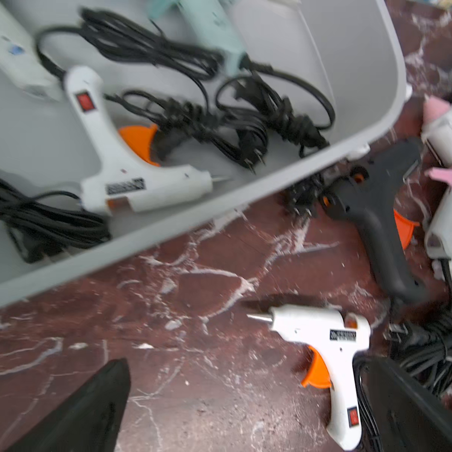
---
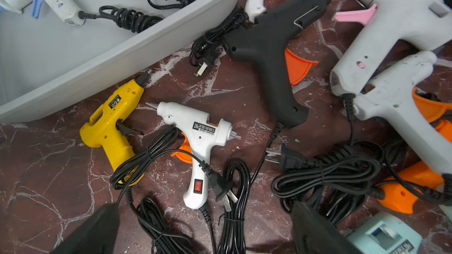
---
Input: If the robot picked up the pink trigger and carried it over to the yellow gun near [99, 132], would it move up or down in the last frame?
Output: down
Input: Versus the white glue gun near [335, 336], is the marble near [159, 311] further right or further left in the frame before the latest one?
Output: left
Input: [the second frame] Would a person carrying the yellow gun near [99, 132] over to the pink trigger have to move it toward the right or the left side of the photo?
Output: right
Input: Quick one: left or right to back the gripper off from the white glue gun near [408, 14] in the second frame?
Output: left
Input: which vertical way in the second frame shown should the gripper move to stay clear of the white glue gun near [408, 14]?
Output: down
